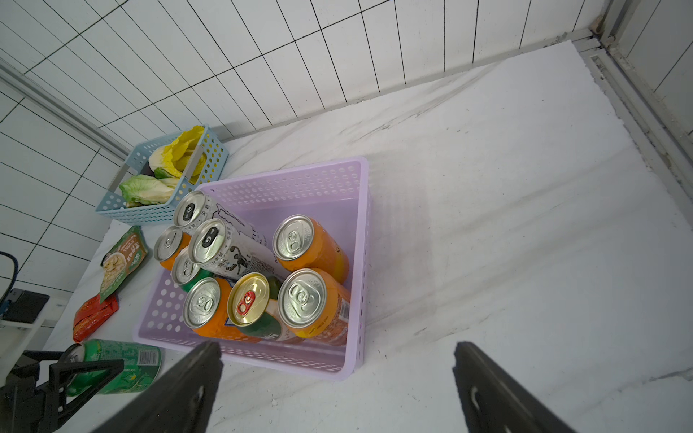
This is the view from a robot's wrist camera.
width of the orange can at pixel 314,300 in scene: 7.3 centimeters
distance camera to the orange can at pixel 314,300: 23.7 centimeters
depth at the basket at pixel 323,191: 41.7 centimeters
